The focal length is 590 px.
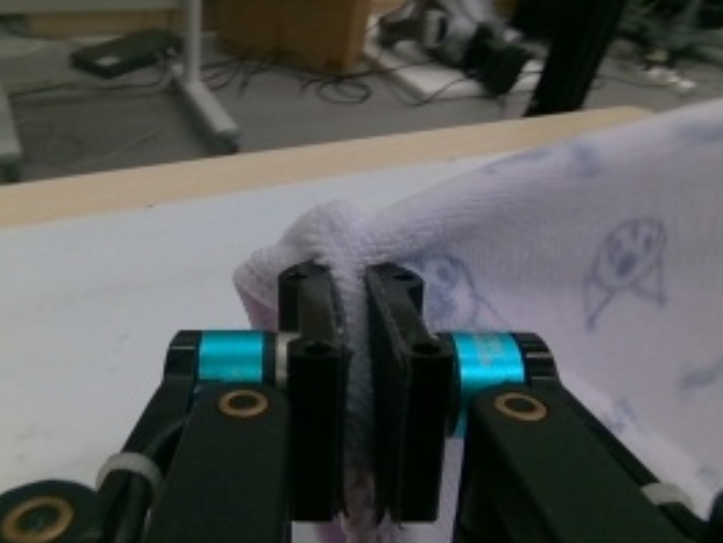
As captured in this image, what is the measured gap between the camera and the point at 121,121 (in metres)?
1.68

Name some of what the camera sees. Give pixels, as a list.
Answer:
- cloth (716,244)

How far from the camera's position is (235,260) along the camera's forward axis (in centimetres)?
27.8

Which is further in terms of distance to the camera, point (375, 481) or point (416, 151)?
point (416, 151)

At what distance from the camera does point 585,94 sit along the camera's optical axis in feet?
4.30

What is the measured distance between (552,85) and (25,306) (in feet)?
4.16

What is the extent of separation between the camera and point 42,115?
1.62 m

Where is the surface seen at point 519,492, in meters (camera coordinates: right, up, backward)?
(0.016, -0.022, -0.061)

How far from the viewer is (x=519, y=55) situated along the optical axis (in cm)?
219.8

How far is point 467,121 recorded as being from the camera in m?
2.06

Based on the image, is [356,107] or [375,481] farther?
[356,107]

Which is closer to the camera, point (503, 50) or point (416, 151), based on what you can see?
point (416, 151)

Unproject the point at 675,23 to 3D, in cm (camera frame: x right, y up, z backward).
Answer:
(155.3, 124.3, -319.0)

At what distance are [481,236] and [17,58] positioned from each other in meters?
2.26

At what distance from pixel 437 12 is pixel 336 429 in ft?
8.03

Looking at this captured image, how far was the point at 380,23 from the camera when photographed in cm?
242.4

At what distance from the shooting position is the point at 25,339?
8.51 inches

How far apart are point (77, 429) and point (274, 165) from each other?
23.9 centimetres
